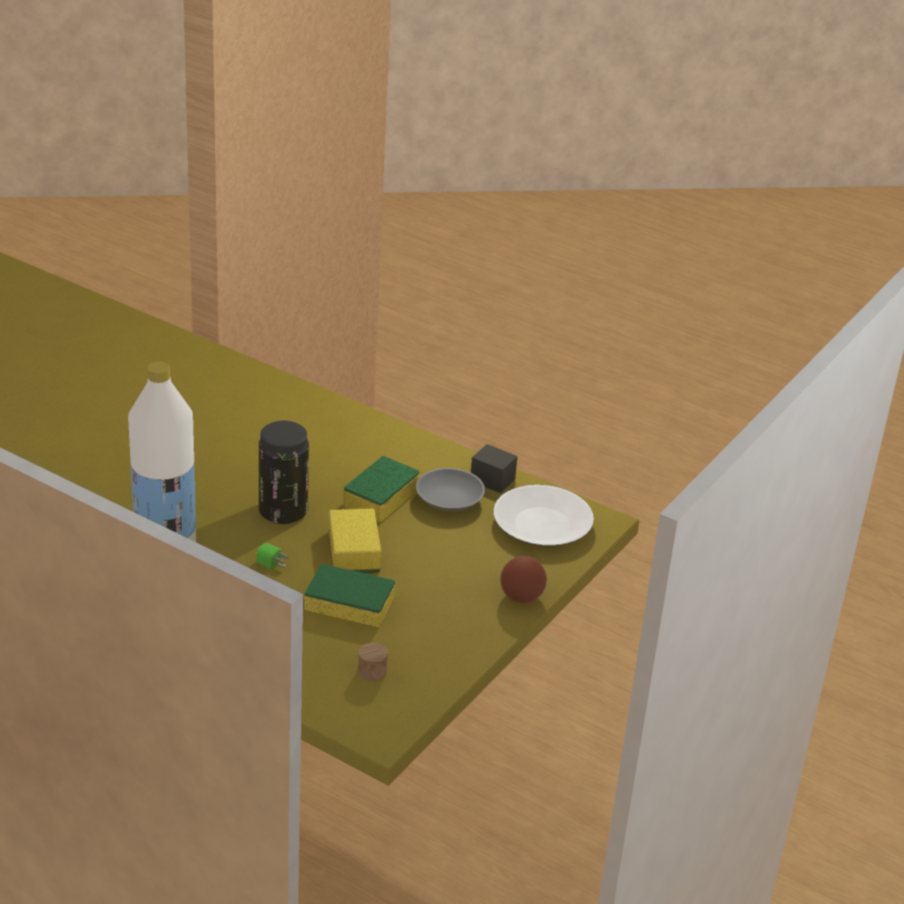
Estimate the distance from the camera to the plate located at [543, 514].
=> 8.8 ft
Is the bottle located at [163, 455] nearer than 12 ft to the camera or not? (yes/no)
=> yes
Guess how far the plug located at [269, 556] is from the lens.
=> 8.3 ft
